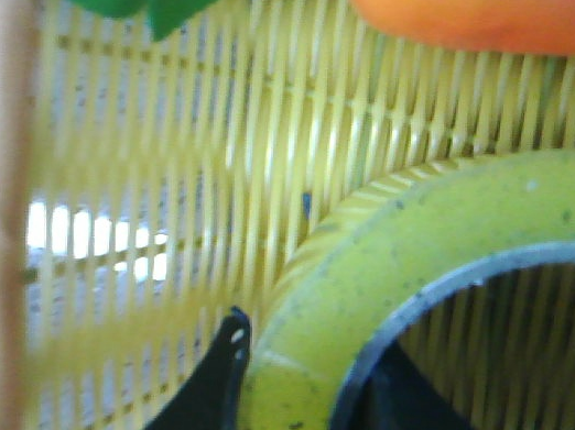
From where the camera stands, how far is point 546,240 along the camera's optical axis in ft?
0.264

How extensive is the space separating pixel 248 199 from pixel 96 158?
1.91 inches

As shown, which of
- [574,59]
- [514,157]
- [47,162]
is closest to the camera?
[514,157]

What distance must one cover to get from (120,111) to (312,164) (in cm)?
5.6

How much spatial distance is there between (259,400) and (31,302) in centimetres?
5.3

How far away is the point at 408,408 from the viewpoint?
0.079 metres

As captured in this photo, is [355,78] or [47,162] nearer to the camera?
[47,162]

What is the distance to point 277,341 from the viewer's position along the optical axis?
0.084 meters

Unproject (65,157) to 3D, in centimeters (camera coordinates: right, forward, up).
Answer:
(-4.4, 10.8, 1.1)

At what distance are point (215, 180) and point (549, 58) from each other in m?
0.094

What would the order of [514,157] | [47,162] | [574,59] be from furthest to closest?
[574,59] → [47,162] → [514,157]

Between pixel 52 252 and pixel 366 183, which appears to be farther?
pixel 366 183

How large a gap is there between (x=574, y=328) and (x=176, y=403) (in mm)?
117

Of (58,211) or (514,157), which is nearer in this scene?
(514,157)

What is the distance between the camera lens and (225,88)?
5.61 inches

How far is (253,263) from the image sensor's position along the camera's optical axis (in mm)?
154

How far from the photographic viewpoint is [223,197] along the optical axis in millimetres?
148

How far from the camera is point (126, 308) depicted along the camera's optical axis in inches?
5.05

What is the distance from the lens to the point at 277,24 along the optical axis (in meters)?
0.147

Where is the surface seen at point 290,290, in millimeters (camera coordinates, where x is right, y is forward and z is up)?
(0, 90, -13)

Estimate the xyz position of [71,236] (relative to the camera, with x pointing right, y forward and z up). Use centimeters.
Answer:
(-4.5, 11.2, -0.5)

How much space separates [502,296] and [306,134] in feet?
0.232

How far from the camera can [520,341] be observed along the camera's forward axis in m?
0.152
